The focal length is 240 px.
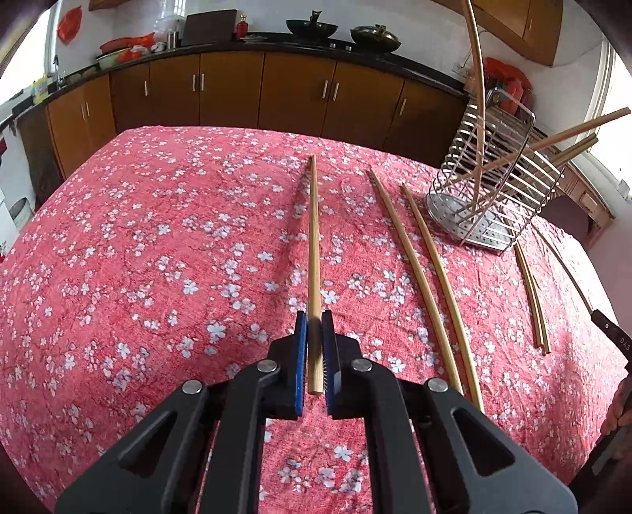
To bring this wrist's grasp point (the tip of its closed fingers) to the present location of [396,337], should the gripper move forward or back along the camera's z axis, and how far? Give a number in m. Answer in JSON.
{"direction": "forward", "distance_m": 0.019}

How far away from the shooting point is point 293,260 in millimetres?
177

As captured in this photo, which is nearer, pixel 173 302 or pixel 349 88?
pixel 173 302

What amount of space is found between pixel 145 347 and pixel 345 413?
0.120 m

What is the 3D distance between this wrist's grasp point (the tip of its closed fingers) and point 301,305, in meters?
0.026

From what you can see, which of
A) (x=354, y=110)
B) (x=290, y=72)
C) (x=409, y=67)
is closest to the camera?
(x=290, y=72)

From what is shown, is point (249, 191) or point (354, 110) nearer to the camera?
point (249, 191)

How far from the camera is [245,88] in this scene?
1075mm

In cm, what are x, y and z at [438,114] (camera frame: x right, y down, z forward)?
(71.8, -83.0, 111.2)

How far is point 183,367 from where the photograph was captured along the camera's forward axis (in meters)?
0.112

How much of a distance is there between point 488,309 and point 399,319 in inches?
3.99

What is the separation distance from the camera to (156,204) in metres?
0.191

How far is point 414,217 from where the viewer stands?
0.245 meters

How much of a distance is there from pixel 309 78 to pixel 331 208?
1209 mm

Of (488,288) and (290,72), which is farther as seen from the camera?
(290,72)

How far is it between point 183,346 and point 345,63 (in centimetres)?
136.6

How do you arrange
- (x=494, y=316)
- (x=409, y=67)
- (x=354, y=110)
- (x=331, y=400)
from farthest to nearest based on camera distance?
(x=409, y=67) > (x=354, y=110) > (x=494, y=316) > (x=331, y=400)

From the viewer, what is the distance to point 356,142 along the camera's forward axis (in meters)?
1.328

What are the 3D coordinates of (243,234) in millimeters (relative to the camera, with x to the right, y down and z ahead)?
(-56, -18, 185)

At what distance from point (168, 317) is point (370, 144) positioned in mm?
1456

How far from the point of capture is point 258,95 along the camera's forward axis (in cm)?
111.1

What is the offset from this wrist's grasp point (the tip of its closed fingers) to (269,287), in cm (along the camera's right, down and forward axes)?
(-3.0, -1.4, 2.8)

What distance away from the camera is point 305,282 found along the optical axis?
0.166 metres

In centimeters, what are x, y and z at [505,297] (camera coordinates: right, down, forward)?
(19.5, 4.1, 19.3)

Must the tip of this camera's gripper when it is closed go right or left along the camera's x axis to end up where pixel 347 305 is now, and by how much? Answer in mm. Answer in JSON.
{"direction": "right", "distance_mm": 22}

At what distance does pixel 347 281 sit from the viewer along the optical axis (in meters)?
0.174

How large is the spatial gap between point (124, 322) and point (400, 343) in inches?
7.19
